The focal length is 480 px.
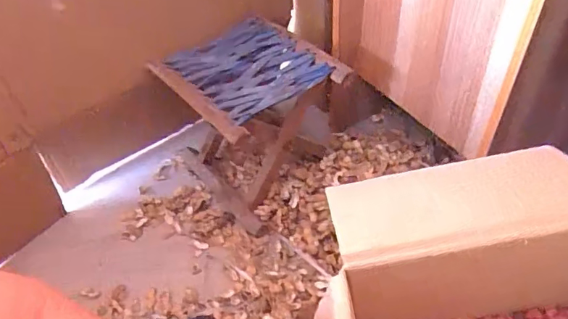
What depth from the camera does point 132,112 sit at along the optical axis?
917 millimetres

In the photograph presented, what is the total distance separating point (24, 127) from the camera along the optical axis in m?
0.726

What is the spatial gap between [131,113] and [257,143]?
0.813ft

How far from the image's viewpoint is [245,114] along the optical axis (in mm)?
710

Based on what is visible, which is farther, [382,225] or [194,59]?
[194,59]

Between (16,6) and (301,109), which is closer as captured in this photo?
(16,6)

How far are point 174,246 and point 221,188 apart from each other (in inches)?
5.77

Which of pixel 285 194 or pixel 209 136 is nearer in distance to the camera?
pixel 285 194

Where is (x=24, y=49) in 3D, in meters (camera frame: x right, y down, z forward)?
(-0.371, -0.157, 0.683)

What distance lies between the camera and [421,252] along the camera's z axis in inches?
13.79

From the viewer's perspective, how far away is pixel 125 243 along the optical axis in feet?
2.874

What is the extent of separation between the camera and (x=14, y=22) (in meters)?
0.652

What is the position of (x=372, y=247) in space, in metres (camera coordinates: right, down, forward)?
(0.065, 0.065, 0.353)

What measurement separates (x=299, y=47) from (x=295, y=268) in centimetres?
37.7

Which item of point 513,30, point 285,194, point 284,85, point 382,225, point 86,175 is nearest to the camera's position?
point 382,225

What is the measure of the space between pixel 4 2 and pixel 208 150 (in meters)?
0.444

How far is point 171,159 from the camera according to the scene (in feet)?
3.285

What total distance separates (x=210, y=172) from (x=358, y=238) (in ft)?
2.071

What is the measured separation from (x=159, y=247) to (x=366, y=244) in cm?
59.6

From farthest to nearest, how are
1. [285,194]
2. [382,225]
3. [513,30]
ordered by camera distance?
[285,194] > [513,30] > [382,225]

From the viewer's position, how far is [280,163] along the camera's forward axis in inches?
36.06

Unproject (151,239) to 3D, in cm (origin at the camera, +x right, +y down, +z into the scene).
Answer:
(-24.2, 14.6, 87.3)

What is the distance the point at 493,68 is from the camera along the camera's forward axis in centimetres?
64.5
